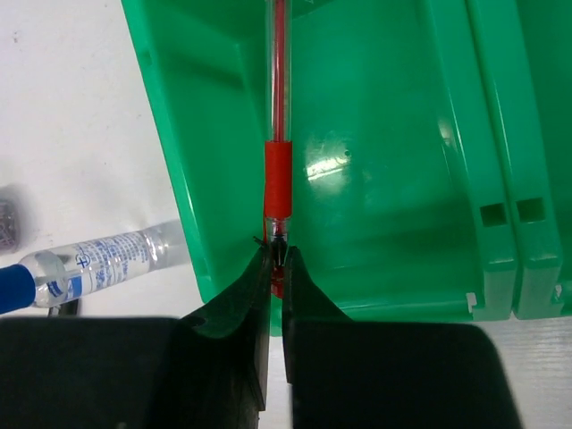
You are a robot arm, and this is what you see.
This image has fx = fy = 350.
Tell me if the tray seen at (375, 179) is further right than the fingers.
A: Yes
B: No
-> A
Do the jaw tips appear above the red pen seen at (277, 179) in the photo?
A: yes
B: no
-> B
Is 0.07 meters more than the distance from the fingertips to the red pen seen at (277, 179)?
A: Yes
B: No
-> A
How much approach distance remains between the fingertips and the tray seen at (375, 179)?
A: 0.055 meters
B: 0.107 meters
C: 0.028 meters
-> A
